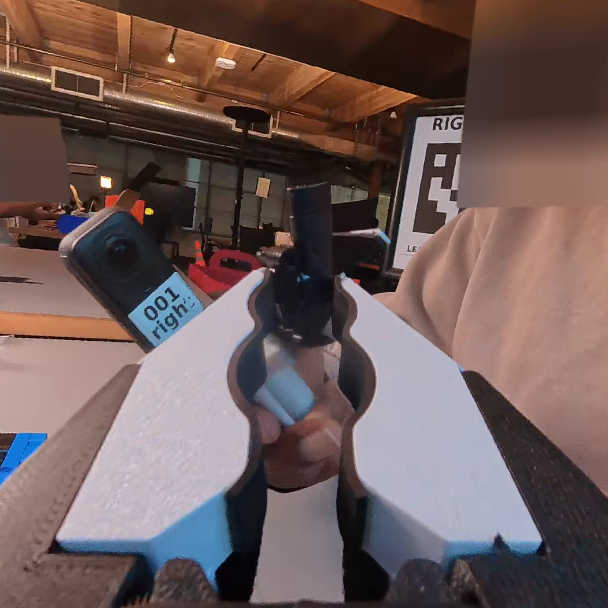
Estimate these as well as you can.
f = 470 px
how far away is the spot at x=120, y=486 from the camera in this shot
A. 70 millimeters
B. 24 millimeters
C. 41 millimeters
A
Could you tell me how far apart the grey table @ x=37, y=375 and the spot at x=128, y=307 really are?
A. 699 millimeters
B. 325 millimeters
B
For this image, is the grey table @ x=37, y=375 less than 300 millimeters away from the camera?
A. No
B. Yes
A
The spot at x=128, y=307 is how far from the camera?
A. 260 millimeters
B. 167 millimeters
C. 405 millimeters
A
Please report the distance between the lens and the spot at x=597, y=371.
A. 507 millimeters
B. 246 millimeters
B
